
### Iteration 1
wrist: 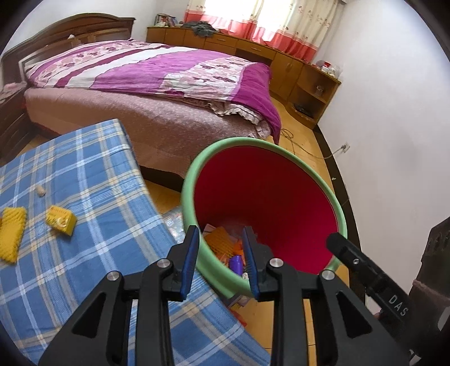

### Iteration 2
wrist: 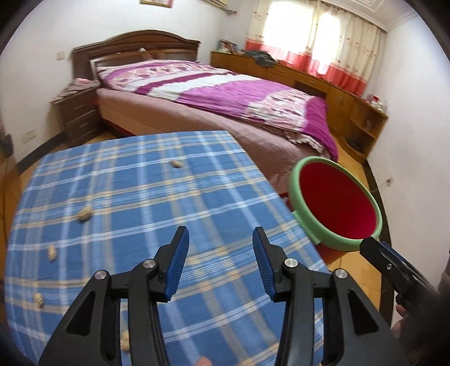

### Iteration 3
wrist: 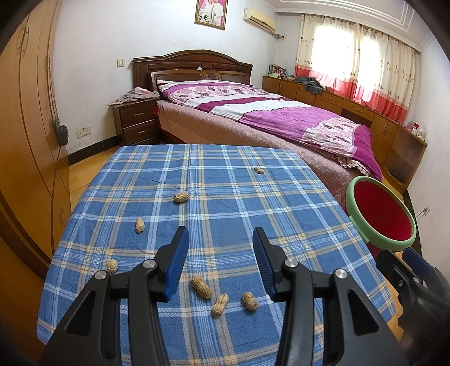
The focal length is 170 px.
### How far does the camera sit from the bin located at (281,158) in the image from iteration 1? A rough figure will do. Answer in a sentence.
I'd estimate 298 millimetres.

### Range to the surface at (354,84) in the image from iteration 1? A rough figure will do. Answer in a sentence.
It's about 1183 millimetres away.

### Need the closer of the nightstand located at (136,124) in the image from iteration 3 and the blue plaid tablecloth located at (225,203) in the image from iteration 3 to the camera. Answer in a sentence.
Pretty sure it's the blue plaid tablecloth.

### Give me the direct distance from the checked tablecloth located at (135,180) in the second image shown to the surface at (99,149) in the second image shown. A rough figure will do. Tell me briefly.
Roughly 167 millimetres in a straight line.

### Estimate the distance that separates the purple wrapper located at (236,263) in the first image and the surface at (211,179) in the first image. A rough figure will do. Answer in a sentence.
I'd say 173 millimetres.

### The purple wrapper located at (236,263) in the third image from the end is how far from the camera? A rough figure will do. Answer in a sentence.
That's 317 millimetres.

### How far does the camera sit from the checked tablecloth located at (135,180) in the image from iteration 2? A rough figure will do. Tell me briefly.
Looks like 288 millimetres.

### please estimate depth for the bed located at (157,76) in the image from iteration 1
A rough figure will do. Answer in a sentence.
It's about 573 millimetres away.

